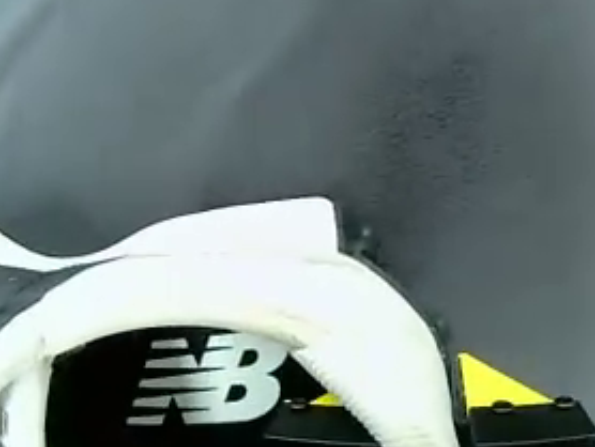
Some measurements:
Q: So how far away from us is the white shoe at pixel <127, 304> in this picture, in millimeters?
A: Around 92 mm.
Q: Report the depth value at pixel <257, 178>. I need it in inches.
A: Around 7.3 in.
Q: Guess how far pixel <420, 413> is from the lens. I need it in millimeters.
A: Around 78 mm.
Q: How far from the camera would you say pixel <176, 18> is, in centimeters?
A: Around 18.7 cm.
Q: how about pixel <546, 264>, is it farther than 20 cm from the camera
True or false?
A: False.
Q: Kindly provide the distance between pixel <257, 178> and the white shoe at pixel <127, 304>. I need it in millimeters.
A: Around 101 mm.
